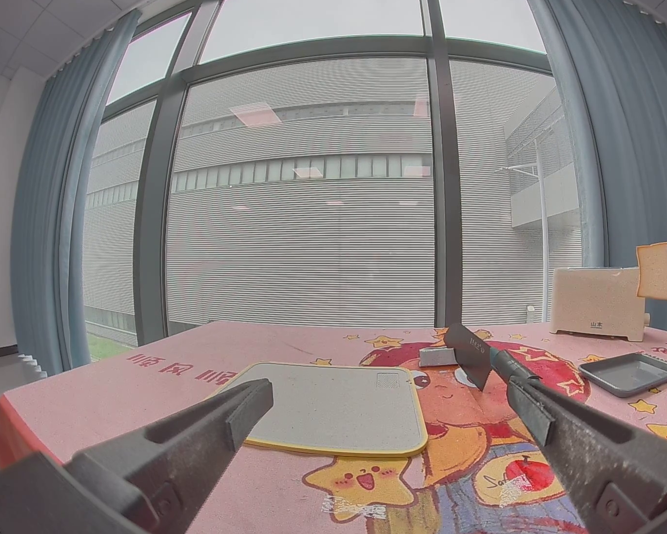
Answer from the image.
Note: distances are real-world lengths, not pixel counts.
The segment joining pixel 592,381 and pixel 257,201 has a length of 1.299 m.
From where the picture was taken, the toaster near 598,304 is about 0.365 m away.
The estimated distance from pixel 269,306 to the toaster near 598,304 is 1.203 m.
The depth of pixel 426,92 is 1.012 m.
Between pixel 269,306 and pixel 592,381, the one closer to the camera is pixel 592,381.
In camera coordinates, pixel 257,201 has a depth of 1.194 m.
From the viewpoint of this photo, pixel 162,176 is 1.257 m away.
In this image, the depth of pixel 522,113 is roughly 0.889 m.
